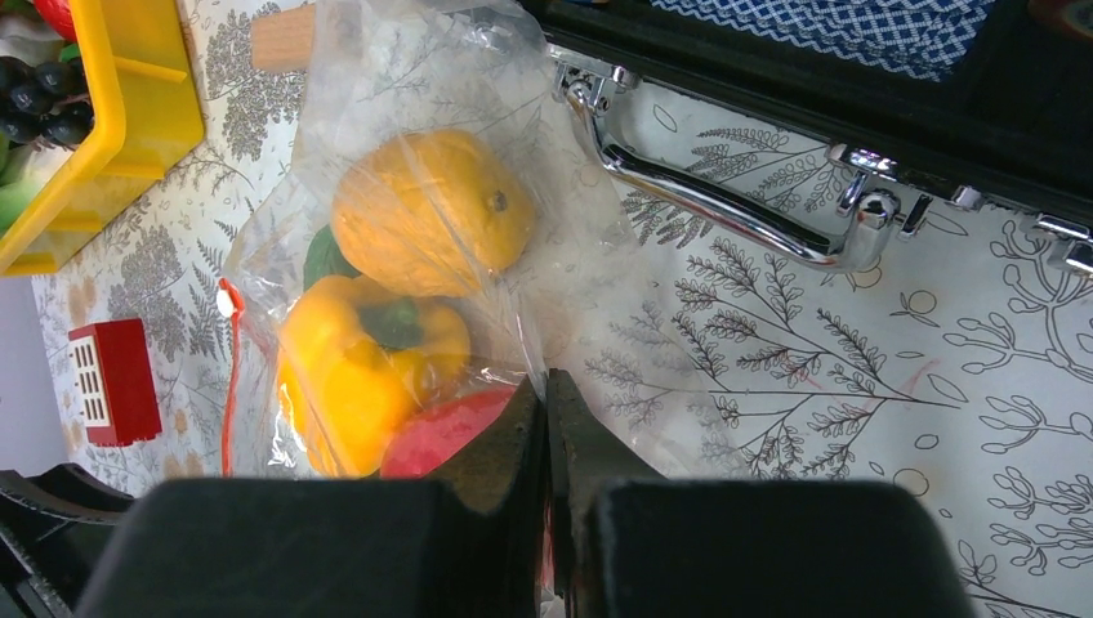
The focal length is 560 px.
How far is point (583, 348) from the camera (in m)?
0.225
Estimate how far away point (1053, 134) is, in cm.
11.5
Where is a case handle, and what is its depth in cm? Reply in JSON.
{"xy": [837, 254], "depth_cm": 15.8}
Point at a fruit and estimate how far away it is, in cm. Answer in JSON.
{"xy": [435, 209], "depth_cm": 17.4}
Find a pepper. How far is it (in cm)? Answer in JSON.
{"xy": [374, 344], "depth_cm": 17.8}
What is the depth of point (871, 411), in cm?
17.0
